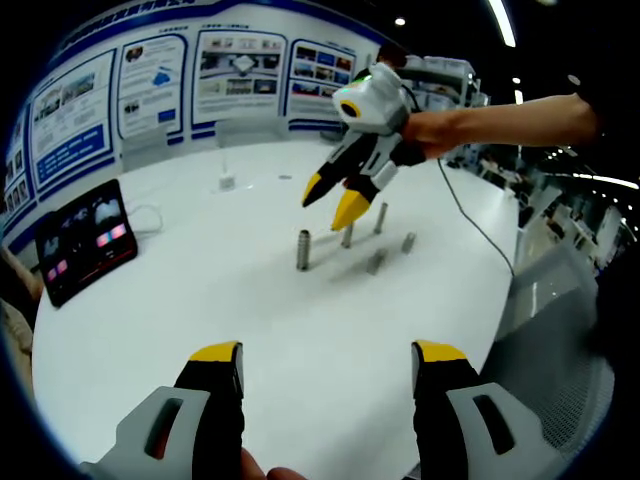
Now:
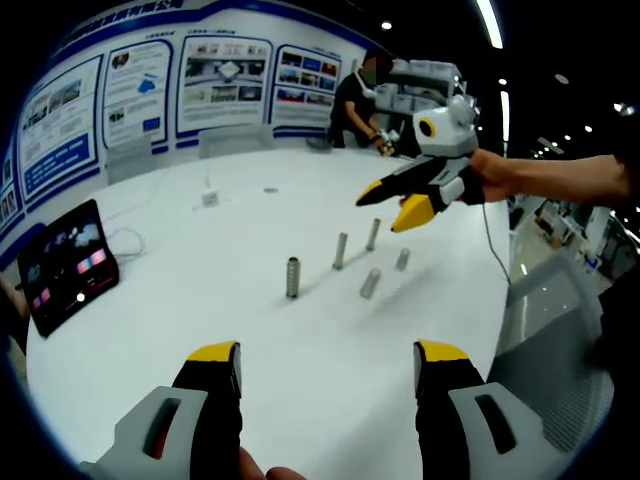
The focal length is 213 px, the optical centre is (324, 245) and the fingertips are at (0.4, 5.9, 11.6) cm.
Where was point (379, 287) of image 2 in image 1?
[385, 265]
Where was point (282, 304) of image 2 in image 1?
[292, 275]
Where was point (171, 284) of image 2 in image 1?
[188, 257]
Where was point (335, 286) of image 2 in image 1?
[343, 262]
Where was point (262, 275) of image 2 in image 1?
[274, 249]
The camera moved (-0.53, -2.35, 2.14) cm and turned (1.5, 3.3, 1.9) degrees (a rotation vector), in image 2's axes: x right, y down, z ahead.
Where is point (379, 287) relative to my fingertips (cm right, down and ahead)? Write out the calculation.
Match in image 1: (385, 265)
Lens distortion: small
With the camera's turn undone = (385, 265) rotated by (-1.5, -3.3, -1.9) degrees = (373, 268)
Parallax in y = 268 - 287 = -19 px
Pixels from centre = 268 - 245 = 23 px
Depth = (focal length * move down - pixels from centre * move ahead) / parallax = (213 * (-2.35) - 23 * 2.14) / (-19) = (-500.55 - 49.22) / (-19) = -549.77 / (-19) = 28.9 cm
Right of the camera ~ 7.8 cm
Down from the camera ~ 5.9 cm
Offset = (right, down, depth) - fingertips = (7.8, 5.9, 28.9) - (0.4, 5.9, 11.6) = (7.4, 0.0, 17.3) cm
Between the fingers? no
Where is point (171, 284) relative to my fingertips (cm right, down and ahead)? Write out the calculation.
Match in image 1: (188, 257)
Lens distortion: too large to triangulate
Depth ~ 23.5 cm
Right of the camera ~ -21.1 cm
Down from the camera ~ 5.4 cm
Offset = (right, down, depth) - fingertips = (-21.1, 5.4, 23.5) - (0.4, 5.9, 11.6) = (-21.5, -0.5, 11.9) cm
Between the fingers? no
